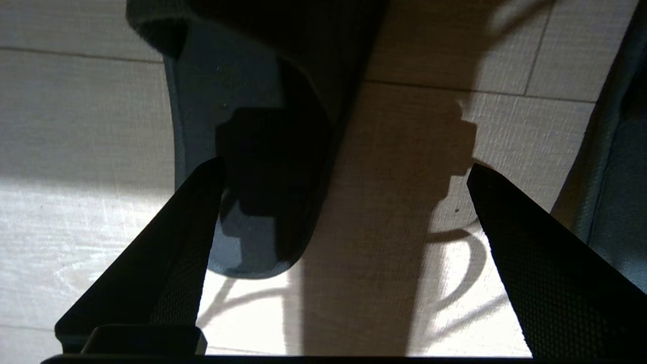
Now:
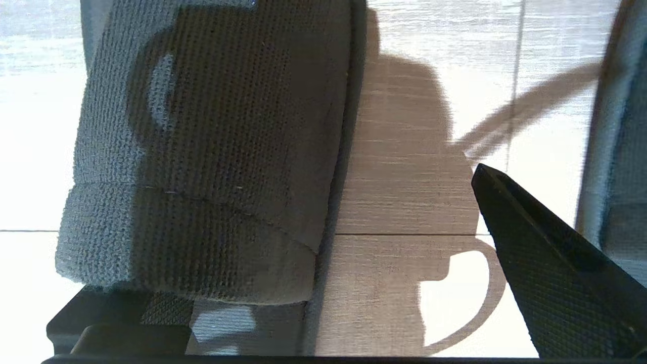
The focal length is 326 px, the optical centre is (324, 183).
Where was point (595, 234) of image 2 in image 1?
[619, 99]
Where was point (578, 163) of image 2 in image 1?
[623, 21]
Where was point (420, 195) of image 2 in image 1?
[452, 45]
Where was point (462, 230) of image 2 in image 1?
[488, 86]
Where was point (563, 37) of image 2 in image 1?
out of view
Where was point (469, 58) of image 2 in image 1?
out of view
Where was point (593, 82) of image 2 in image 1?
out of view
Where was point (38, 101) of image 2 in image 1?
out of view
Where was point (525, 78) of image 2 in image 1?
out of view
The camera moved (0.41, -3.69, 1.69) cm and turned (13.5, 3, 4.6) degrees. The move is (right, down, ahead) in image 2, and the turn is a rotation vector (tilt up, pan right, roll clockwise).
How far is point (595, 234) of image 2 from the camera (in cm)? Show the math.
In image 1: (619, 99)
Lens distortion: small
Without the rotation = (619, 99) rotated by (-13.5, -3, -4.6) degrees = (575, 159)
Parallax in y = 159 - 234 = -75 px
Pixels from centre = 159 - 183 = -24 px
Depth = (focal length * move down - pixels from centre * move ahead) / parallax = (326 * (-3.69) - (-24) * 1.69) / (-75) = (-1202.94 - (-40.56)) / (-75) = -1162.38 / (-75) = 15.5 cm
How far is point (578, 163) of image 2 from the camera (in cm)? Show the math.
In image 1: (623, 21)
Lens distortion: small
Without the rotation = (623, 21) rotated by (-13.5, -3, -4.6) degrees = (560, 93)
Parallax in y = 93 - 163 = -70 px
Pixels from centre = 93 - 183 = -90 px
Depth = (focal length * move down - pixels from centre * move ahead) / parallax = (326 * (-3.69) - (-90) * 1.69) / (-70) = (-1202.94 - (-152.1)) / (-70) = -1050.84 / (-70) = 15.0 cm
